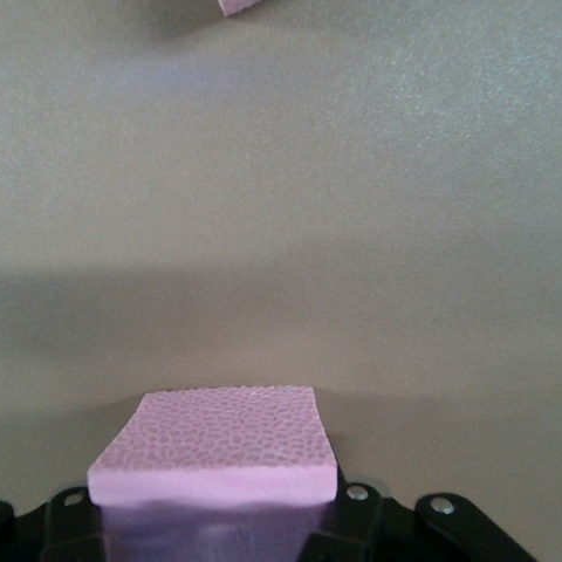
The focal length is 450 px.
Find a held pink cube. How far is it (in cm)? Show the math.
Pixel: (214, 445)
Edges: (105, 449), (330, 445)
Apparent size = √((330 − 105)² + (449 − 445)²) = 225 px
Actual size ≈ 5.9 cm
Distance = focal length × actual size / apparent size = 450 × 5.9 / 225 = 11.8 cm
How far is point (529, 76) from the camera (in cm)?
14.1
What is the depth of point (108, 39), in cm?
14.1
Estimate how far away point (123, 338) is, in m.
0.160
